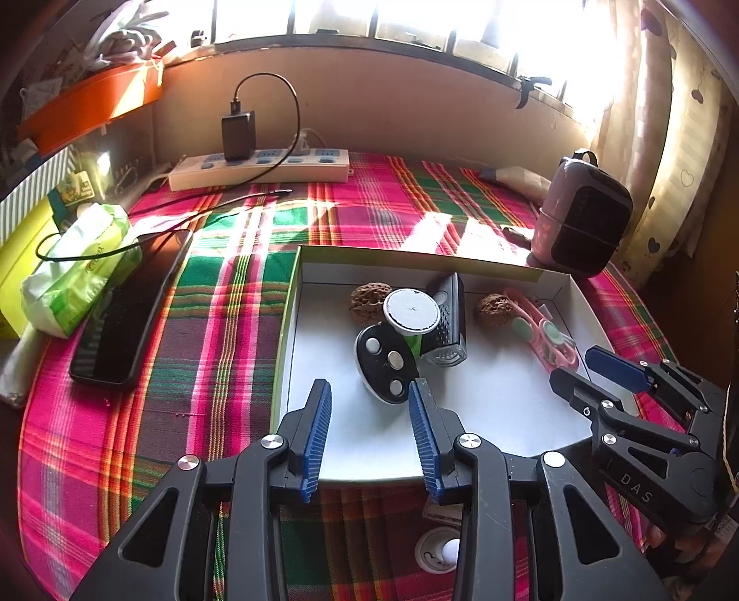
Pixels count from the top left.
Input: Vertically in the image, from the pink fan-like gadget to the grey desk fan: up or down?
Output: Up
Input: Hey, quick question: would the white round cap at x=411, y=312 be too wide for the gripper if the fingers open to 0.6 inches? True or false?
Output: True
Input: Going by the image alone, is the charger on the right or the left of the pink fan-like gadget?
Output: Left
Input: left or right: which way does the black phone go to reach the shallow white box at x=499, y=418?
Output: Right
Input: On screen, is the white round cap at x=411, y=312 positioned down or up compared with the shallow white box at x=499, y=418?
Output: Up
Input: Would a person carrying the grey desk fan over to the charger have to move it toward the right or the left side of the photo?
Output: Left
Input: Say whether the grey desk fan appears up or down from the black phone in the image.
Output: Up
